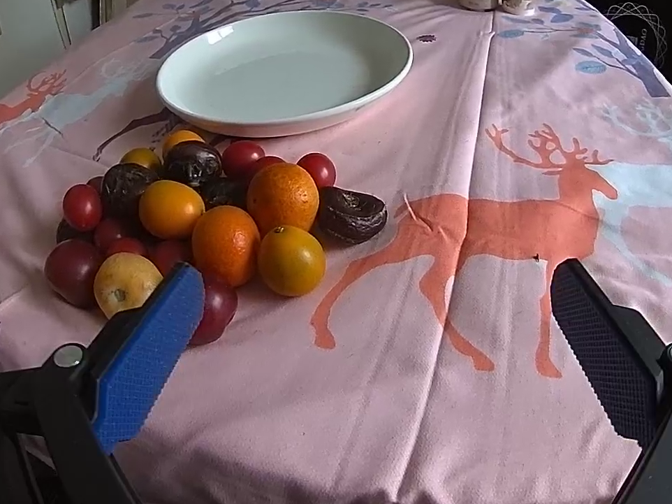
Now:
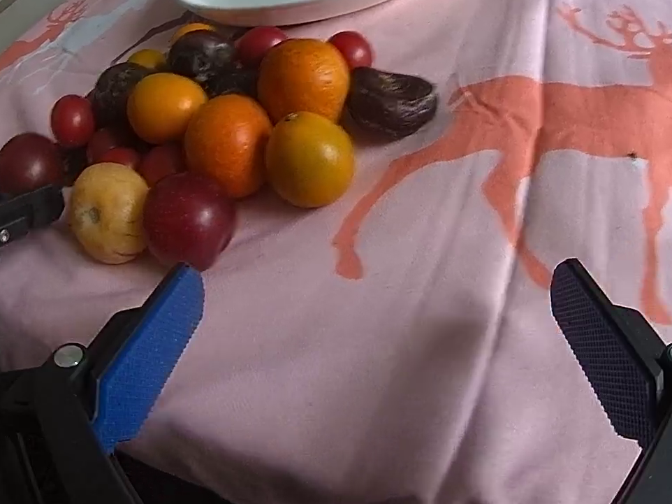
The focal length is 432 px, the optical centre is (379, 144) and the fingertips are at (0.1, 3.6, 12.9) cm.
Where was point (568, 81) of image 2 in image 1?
[490, 197]
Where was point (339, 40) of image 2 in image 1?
[308, 161]
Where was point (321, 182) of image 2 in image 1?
[301, 278]
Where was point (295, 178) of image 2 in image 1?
[282, 276]
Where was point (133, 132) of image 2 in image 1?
[143, 228]
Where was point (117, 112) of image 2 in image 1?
[126, 208]
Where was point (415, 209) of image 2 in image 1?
[370, 299]
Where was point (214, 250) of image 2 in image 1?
[222, 327]
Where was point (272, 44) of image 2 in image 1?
[252, 159]
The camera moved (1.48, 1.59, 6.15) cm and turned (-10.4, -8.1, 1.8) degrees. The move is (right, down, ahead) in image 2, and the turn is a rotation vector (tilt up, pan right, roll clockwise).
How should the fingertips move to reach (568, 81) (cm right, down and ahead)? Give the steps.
In image 1: (490, 197)
Lens distortion: too large to triangulate
Depth ≈ 21.2 cm
Right of the camera ≈ 10.0 cm
Down from the camera ≈ -3.3 cm
From the fingertips = (right, down, depth) − fingertips = (10.0, -3.3, 21.2) − (0.1, 3.6, 12.9) = (9.9, -6.9, 8.3) cm
Is that point where the fingertips would close? no
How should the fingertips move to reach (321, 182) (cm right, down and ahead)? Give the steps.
In image 1: (301, 278)
Lens distortion: too large to triangulate
Depth ≈ 16.3 cm
Right of the camera = (x − centre x) × depth / focal length = (321 − 379) × 16.3 / 432 = -2.2 cm
Down from the camera = (y − centre y) × depth / focal length = (182 − 144) × 16.3 / 432 = 1.4 cm
From the fingertips = (right, down, depth) − fingertips = (-2.2, 1.4, 16.3) − (0.1, 3.6, 12.9) = (-2.3, -2.2, 3.4) cm
Is that point where the fingertips would close? no
